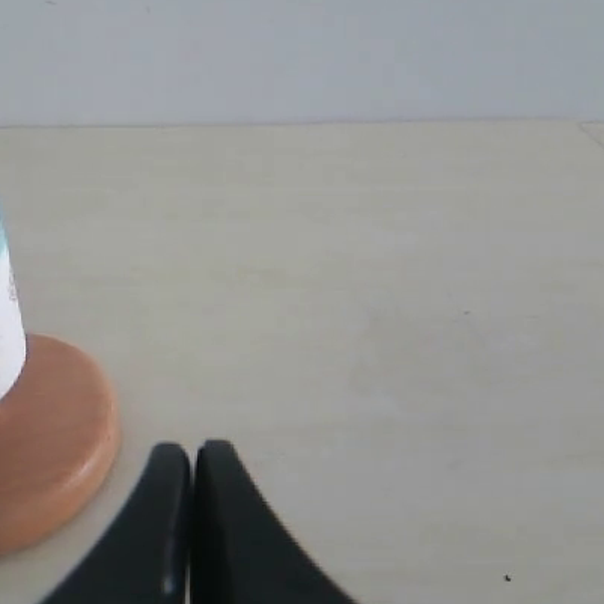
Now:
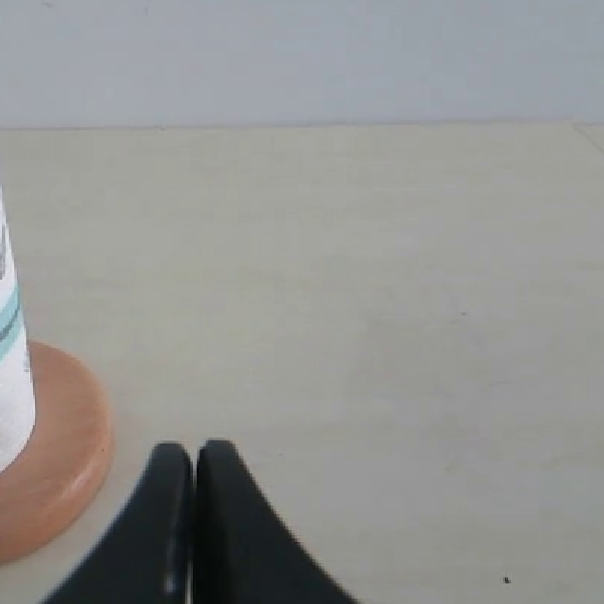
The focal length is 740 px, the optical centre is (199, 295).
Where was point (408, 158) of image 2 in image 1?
[408, 154]
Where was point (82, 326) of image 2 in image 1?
[84, 320]
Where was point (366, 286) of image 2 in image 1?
[368, 280]
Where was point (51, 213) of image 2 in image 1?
[52, 209]
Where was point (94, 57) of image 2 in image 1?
[93, 55]
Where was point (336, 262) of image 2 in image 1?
[337, 257]
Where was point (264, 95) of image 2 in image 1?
[263, 92]
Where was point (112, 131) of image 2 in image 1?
[112, 129]
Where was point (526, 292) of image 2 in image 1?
[527, 285]
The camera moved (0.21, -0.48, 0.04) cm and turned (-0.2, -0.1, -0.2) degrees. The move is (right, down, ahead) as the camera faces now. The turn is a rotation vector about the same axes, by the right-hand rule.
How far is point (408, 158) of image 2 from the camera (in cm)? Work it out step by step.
Match in image 1: (408, 154)
Lens distortion: small
Without the rotation = (408, 154) rotated by (0.2, 0.1, 0.2) degrees = (410, 152)
Disparity in y = 152 - 158 = -6 px, too small to triangulate
Depth by eye: about 60.7 cm
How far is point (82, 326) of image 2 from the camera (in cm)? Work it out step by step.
Match in image 1: (84, 320)
Lens distortion: small
Without the rotation = (84, 320) rotated by (0.2, 0.1, 0.2) degrees = (85, 317)
Disparity in y = 317 - 326 = -9 px, too small to triangulate
Depth by eye: about 43.0 cm
